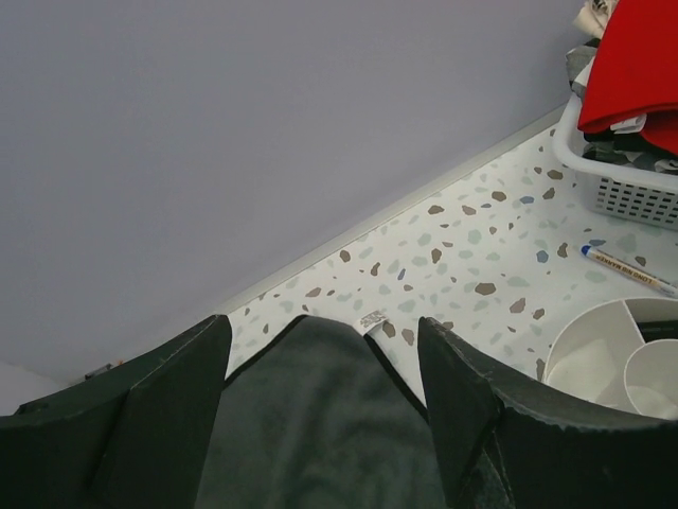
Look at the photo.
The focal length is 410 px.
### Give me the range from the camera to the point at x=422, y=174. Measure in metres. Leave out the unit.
0.554

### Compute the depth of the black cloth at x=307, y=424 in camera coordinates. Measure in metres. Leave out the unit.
0.416

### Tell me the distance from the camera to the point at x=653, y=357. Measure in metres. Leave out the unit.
0.266

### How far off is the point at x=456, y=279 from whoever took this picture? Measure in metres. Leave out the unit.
0.461

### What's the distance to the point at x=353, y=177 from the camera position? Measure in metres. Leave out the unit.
0.505

